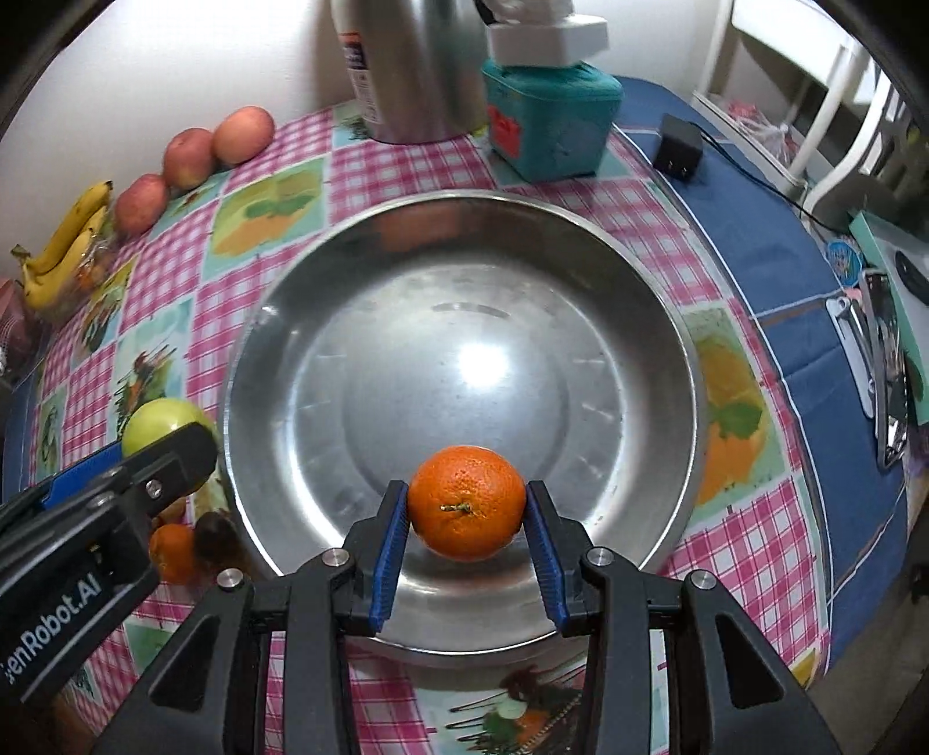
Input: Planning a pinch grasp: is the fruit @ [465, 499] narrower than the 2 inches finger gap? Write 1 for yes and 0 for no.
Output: 1
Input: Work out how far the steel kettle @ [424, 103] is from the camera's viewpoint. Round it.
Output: The estimated depth of the steel kettle @ [424, 103] from the camera is 9 inches.
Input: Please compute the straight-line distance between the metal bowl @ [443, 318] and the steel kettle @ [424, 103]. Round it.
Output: The actual distance between the metal bowl @ [443, 318] and the steel kettle @ [424, 103] is close to 8 inches.
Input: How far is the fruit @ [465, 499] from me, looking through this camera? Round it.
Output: The camera's distance to the fruit @ [465, 499] comes out to 4 inches.
